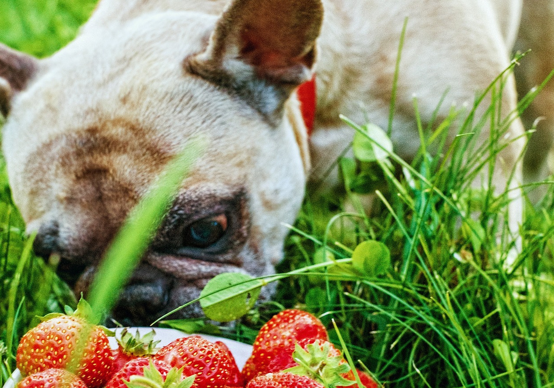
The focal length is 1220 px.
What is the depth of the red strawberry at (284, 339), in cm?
53.5
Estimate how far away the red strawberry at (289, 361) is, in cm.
52.6
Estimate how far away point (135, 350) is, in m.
0.529
